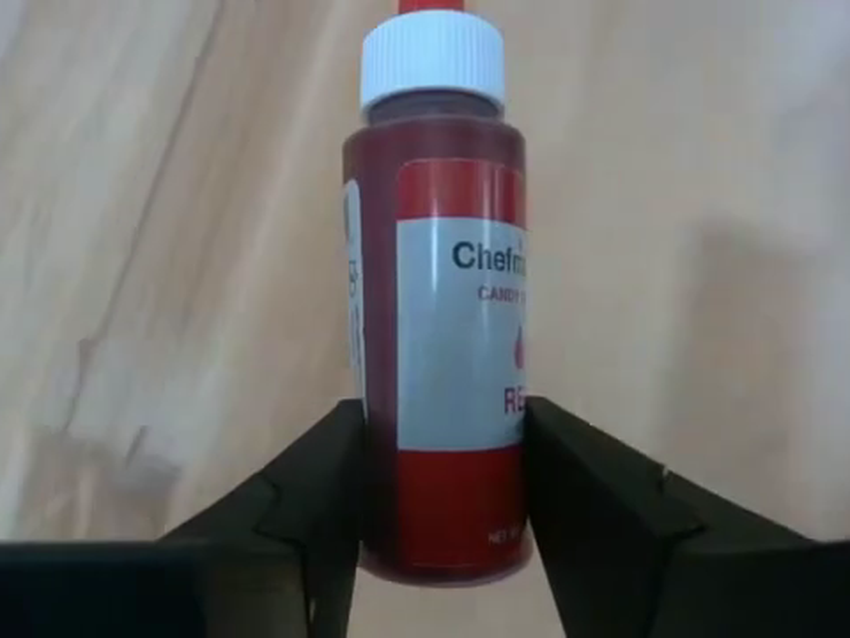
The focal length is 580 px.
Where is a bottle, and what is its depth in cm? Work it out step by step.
Pixel: (436, 151)
Opposite edges: (348, 292), (525, 290)
Span in the image = √((525 − 348)² + (292 − 290)²) = 177 px
Physical span ≈ 3.0 cm
Distance from the camera = focal length × physical span ÷ span in the image = 580 × 3.0 ÷ 177 = 9.8 cm
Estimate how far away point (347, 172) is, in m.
0.101
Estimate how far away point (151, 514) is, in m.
0.149
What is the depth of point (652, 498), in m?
0.067
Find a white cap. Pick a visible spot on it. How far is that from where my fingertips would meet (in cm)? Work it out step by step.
Where the fingertips would meet: at (448, 425), depth ≈ 11.0 cm
White cap: at (432, 50), depth ≈ 9.5 cm
Forward = object depth − fingertip depth = 9.5 − 11.0 = -1.5 cm
Right of the fingertips ≈ -0.4 cm
Down from the fingertips ≈ -6.5 cm
Total distance = √(forward² + right² + down²) = √((-1.5)² + (-0.4)² + (-6.5)²) = 6.7 cm
